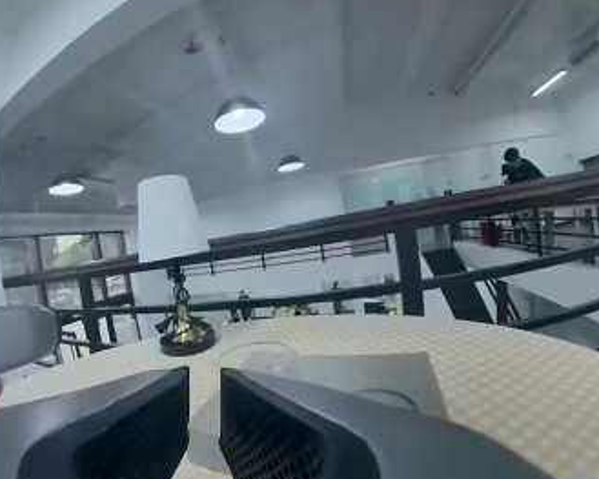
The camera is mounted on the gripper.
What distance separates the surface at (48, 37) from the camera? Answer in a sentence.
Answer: It's 879mm away.
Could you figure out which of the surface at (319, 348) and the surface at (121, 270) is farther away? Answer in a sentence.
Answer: It's the surface at (121, 270).
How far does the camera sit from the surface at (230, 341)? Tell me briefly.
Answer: About 570mm from the camera.
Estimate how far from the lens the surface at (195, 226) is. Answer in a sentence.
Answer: It's roughly 523mm from the lens.
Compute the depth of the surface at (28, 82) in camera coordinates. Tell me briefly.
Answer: Close to 902mm.
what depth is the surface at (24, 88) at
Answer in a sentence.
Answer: The surface at (24, 88) sits about 917mm away.
